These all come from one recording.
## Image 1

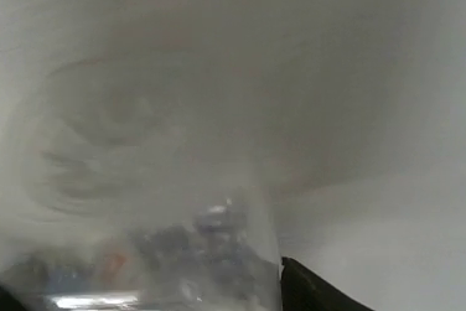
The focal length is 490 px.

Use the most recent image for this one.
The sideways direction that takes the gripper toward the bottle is left.
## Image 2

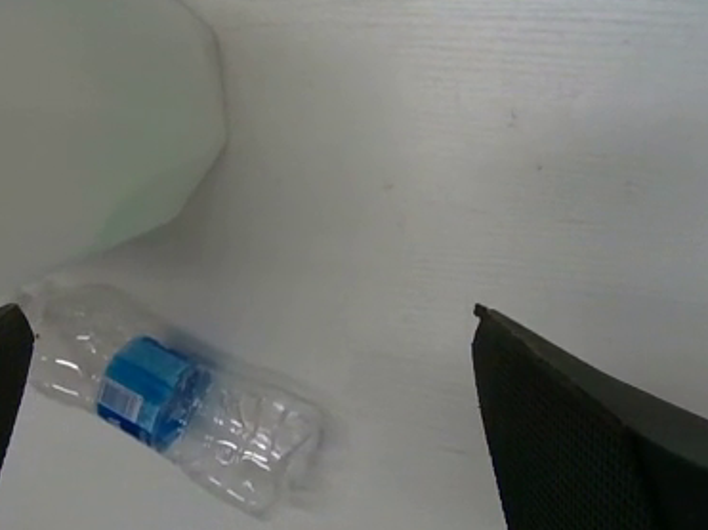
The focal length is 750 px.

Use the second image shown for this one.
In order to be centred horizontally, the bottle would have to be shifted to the right.
